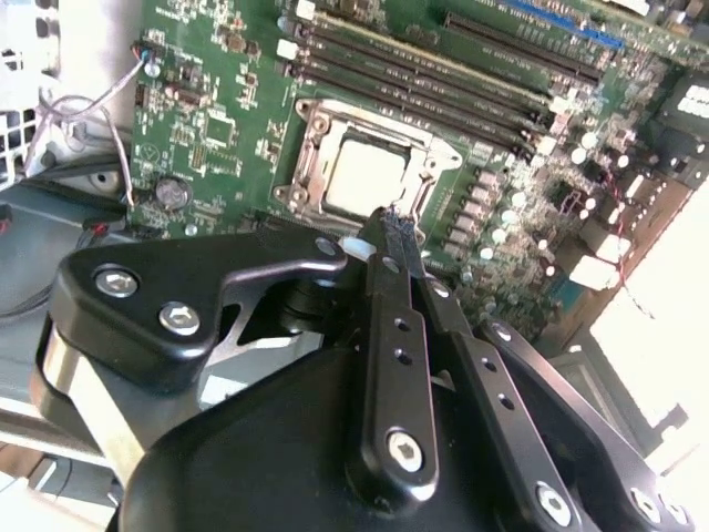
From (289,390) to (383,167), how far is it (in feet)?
0.67

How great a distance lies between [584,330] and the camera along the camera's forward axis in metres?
0.28

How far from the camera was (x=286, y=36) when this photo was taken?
233mm

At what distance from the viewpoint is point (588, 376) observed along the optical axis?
252 mm

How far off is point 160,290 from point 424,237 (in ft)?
0.75

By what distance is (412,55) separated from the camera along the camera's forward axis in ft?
0.76

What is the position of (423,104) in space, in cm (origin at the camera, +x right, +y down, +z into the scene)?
(3.9, -8.9, 24.4)

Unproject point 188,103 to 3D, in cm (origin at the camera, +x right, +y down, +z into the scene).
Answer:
(-9.6, -9.3, 25.4)

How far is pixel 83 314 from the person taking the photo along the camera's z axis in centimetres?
6.7

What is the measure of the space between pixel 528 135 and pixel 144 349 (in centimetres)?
23.4

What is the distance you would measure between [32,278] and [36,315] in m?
0.03

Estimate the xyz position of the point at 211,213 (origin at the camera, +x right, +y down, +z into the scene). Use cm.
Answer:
(-9.4, -3.3, 28.9)

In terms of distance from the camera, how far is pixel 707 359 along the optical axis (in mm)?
195

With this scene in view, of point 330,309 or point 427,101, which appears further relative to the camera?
point 427,101

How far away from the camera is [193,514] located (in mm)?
50

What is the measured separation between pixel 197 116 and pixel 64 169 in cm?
10.9

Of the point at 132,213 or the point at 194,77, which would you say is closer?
the point at 194,77

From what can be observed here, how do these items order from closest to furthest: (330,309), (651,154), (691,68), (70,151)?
(330,309)
(691,68)
(651,154)
(70,151)

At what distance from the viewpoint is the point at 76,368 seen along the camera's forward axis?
7.3cm

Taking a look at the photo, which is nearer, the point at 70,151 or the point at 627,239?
the point at 627,239

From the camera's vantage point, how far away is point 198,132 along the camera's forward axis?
263 mm

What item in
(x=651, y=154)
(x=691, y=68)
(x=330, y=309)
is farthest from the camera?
(x=651, y=154)

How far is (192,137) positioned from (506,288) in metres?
0.23
